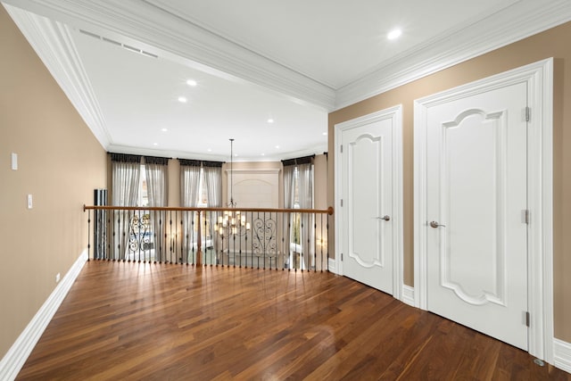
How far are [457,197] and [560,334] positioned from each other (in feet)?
3.72

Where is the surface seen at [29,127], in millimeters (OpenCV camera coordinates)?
(-2146, -532, 1941)

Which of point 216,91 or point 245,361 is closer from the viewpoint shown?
point 245,361

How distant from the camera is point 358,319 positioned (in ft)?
7.18

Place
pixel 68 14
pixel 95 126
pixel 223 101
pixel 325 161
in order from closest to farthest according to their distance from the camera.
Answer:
pixel 68 14, pixel 223 101, pixel 95 126, pixel 325 161

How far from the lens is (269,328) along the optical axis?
6.63 ft

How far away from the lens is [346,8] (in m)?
1.84

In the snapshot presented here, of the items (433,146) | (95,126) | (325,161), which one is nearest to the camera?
(433,146)

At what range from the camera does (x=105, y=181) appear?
6.26m

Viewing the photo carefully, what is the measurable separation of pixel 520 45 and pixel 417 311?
248 cm

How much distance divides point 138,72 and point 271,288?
3.03 meters

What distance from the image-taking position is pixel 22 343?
5.49 ft

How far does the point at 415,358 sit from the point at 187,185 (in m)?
7.50

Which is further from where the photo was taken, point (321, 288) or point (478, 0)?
point (321, 288)

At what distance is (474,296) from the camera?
2.04 meters

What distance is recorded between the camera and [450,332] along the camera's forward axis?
6.61 ft

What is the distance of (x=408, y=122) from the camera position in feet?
8.23

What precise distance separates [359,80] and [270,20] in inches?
57.1

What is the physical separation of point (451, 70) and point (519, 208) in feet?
4.49

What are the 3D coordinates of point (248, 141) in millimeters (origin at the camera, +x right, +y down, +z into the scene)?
(-999, -1324, 6238)

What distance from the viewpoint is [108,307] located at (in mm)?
2389

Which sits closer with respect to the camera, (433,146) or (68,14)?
(68,14)

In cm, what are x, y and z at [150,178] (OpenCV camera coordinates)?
(-412, -38, 704)
